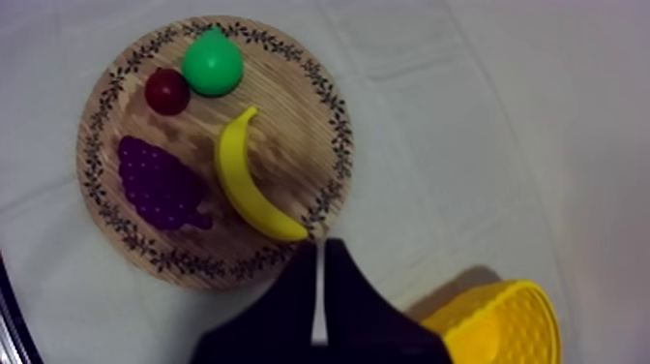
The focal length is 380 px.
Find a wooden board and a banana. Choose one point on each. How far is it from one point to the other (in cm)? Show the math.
Wooden board: pixel (224, 257), depth: about 35.9 cm
Banana: pixel (267, 219), depth: about 35.2 cm
Difference in the image plane: about 6.1 cm
Depth difference = 35.9 - 35.2 = 0.7 cm
Total distance = sqrt(difference in the image plane^2 + depth difference^2) = sqrt(6.1^2 + 0.7^2) = 6.1 cm
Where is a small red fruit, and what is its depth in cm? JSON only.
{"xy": [165, 87], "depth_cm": 33.5}
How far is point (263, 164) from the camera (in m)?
0.394
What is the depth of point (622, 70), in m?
0.349
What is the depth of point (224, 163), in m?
0.350
